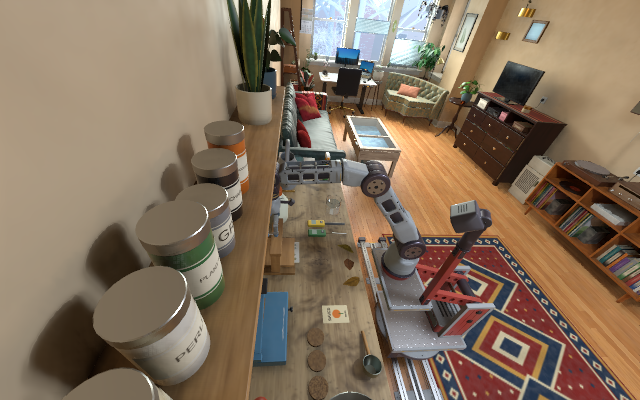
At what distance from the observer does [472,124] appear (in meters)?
4.108

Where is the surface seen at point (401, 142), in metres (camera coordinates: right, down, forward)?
(1.523, -1.075, 4.548)

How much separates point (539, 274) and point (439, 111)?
379.7 cm

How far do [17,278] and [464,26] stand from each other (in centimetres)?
619.8

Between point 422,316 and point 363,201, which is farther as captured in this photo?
point 363,201

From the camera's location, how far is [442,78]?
5.186 meters

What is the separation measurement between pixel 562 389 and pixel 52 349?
266.6 centimetres

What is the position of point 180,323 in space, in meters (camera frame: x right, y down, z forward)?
(-0.146, 0.130, 0.255)

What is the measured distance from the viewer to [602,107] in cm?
276.0

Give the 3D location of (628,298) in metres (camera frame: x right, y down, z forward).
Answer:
(2.788, 0.890, 2.199)

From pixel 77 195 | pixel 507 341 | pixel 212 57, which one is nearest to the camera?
pixel 77 195

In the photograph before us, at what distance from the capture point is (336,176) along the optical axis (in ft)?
2.794

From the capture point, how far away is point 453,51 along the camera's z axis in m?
4.853

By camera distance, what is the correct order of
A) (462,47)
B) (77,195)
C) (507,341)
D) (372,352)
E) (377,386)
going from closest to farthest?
1. (77,195)
2. (377,386)
3. (372,352)
4. (507,341)
5. (462,47)

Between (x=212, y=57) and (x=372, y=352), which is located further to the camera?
(x=372, y=352)

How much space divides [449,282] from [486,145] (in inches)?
122.23

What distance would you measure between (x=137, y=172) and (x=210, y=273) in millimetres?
208

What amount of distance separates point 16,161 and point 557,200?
405.6 cm

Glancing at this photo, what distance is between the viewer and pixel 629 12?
2560 millimetres

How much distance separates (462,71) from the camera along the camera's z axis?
466.8 cm

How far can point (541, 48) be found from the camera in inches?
136.29

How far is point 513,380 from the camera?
5.526 ft
